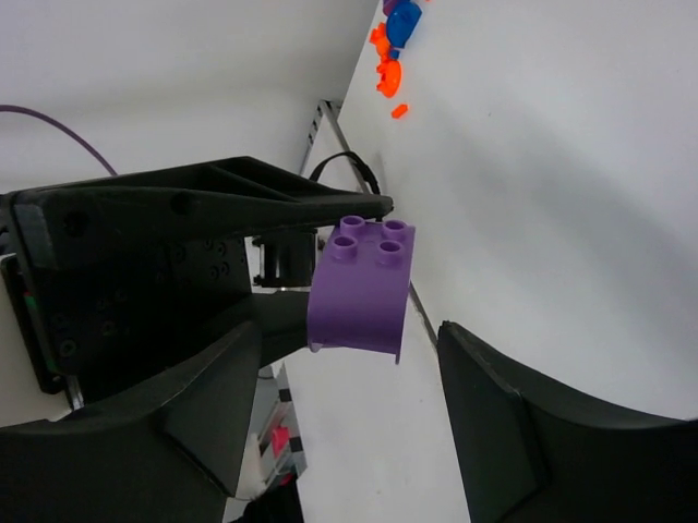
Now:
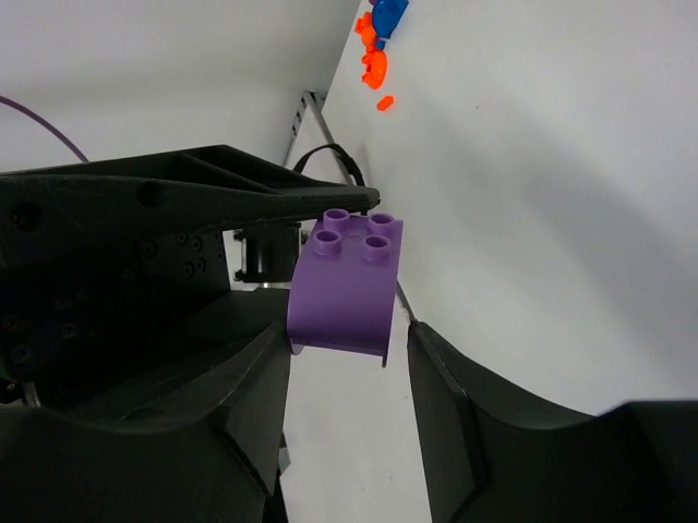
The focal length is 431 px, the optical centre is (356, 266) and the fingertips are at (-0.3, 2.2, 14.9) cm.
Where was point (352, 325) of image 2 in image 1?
[367, 320]
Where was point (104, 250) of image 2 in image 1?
[139, 253]
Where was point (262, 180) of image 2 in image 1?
[282, 189]
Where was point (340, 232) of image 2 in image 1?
[356, 237]
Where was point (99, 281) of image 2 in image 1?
[135, 282]
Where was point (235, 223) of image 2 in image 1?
[258, 230]
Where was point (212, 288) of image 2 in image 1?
[234, 291]
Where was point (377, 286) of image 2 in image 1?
[391, 287]
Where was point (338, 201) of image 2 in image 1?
[354, 208]
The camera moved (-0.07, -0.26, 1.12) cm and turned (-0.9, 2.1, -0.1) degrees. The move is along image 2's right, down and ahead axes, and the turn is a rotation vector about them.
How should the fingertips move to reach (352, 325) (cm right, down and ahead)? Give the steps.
Match in image 1: (367, 320)
Lens distortion: small
With the camera's turn undone = (367, 320) rotated by (0.9, -2.1, 0.1) degrees = (351, 313)
Disparity in y = 313 - 325 = -12 px
Pixels from centre = 313 - 266 = 47 px
Depth = (focal length · move down - pixels from centre · move ahead) / disparity = (431 · (-0.26) - 47 · 1.12) / (-12) = (-112.06 - 52.64) / (-12) = -164.7 / (-12) = 13.7 cm
Right of the camera = (x - centre x) · depth / focal length = (352 - 356) · 13.7 / 431 = -0.1 cm
Down from the camera = (y - centre y) · depth / focal length = (325 - 266) · 13.7 / 431 = 1.9 cm
From the fingertips = (right, down, depth) - fingertips = (-0.1, 1.9, 13.7) - (-0.3, 2.2, 14.9) = (0.2, -0.3, -1.2) cm
Would the fingertips close on that exact spot? yes
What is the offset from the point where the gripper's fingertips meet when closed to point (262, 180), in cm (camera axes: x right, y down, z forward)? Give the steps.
Match in image 1: (282, 189)
Lens distortion: small
With the camera's turn undone = (282, 189) rotated by (0.9, -2.1, 0.1) degrees = (266, 181)
Disparity in x = 266 - 262 = 4 px, too small to triangulate
Depth ≈ 18.3 cm
Right of the camera = (x - centre x) · depth / focal length = (262 - 356) · 18.3 / 431 = -4.0 cm
Down from the camera = (y - centre y) · depth / focal length = (180 - 266) · 18.3 / 431 = -3.7 cm
From the fingertips = (right, down, depth) - fingertips = (-4.0, -3.7, 18.3) - (-0.3, 2.2, 14.9) = (-3.7, -5.9, 3.4) cm
Would the fingertips close on that exact spot? no
